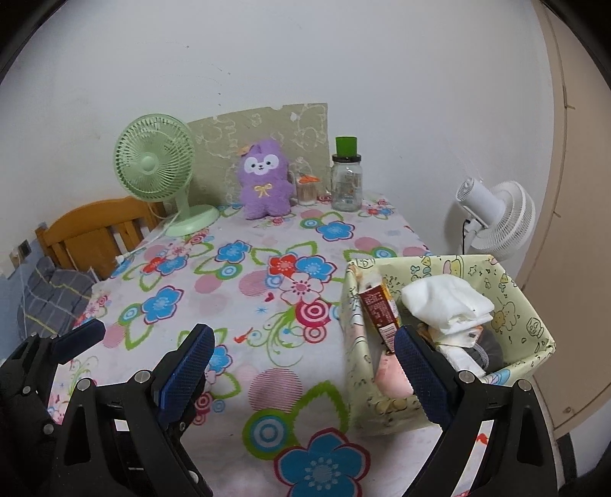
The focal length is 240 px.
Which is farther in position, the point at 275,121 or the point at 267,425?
the point at 275,121

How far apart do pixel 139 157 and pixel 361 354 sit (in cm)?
55.2

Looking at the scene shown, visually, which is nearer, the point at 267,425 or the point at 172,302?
the point at 267,425

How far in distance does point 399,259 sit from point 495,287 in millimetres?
135

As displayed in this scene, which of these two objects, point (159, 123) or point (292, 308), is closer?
point (292, 308)

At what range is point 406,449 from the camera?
6.06 inches

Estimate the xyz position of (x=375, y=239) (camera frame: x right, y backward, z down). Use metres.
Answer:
(0.146, -0.463, -0.046)

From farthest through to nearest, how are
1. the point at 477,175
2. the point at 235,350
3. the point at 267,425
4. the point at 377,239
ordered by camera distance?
the point at 477,175, the point at 377,239, the point at 235,350, the point at 267,425

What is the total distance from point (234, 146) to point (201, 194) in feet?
0.63

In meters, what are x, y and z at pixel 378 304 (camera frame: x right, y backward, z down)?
(0.064, -0.193, 0.036)

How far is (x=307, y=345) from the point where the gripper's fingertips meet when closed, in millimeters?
158

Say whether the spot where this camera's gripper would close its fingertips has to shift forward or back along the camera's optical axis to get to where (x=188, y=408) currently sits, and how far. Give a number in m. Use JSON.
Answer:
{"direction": "back", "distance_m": 0.049}

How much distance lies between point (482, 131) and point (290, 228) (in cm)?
76.5

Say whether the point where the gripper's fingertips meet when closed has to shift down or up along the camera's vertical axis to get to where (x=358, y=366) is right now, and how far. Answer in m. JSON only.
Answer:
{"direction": "down", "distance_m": 0.034}

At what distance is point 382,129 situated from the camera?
58.9 cm

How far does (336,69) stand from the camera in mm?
487

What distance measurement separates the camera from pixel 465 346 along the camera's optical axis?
0.614ft

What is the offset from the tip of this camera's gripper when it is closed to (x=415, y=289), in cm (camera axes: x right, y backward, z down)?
(10.4, -7.5, -1.0)

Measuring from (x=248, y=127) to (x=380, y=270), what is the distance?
0.57 metres

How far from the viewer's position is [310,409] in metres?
0.20

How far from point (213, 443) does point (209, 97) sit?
760mm

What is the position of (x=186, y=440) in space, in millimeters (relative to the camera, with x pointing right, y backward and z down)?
(-122, -169, 186)

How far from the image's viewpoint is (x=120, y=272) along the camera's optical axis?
0.43 metres

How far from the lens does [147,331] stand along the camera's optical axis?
295 mm

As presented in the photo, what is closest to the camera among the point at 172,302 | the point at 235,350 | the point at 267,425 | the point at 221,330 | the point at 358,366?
the point at 358,366

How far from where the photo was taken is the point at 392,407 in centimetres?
11.4

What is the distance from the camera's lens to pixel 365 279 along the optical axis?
22.0 centimetres
